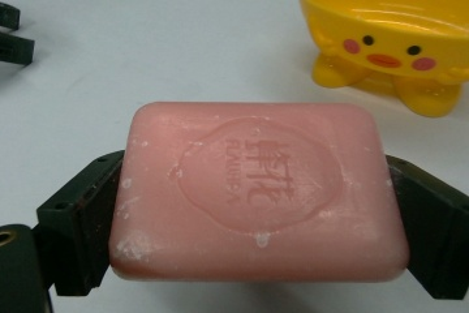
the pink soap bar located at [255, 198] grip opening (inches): 1.9
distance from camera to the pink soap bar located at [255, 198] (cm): 7.0
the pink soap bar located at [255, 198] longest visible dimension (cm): 7.1
